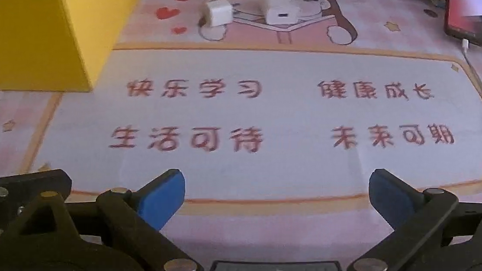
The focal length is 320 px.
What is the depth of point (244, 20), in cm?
41.2
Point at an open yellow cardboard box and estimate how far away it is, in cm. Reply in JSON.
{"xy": [39, 25], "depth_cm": 23.2}
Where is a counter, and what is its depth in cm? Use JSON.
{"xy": [286, 111], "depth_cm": 30.4}
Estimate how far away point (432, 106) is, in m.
0.329
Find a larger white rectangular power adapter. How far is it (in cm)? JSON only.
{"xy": [279, 7], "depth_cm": 40.0}
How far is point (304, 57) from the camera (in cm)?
36.6
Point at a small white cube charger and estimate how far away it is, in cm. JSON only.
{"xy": [219, 12], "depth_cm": 38.3}
